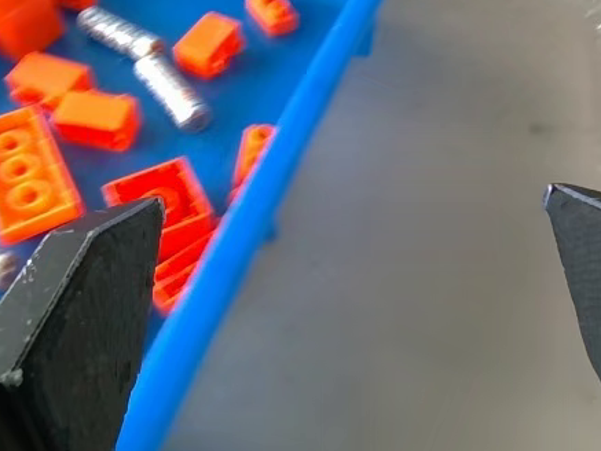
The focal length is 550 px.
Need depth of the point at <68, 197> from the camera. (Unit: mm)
Around 210 mm.
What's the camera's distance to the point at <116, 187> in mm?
Around 202 mm.
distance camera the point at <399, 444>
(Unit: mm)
Around 184 mm.
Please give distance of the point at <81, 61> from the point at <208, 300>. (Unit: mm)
Around 177 mm.
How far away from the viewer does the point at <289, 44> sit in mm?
Around 276 mm.
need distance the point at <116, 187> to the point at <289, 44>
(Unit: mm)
Around 126 mm.
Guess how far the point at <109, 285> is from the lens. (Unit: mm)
Around 76 mm.
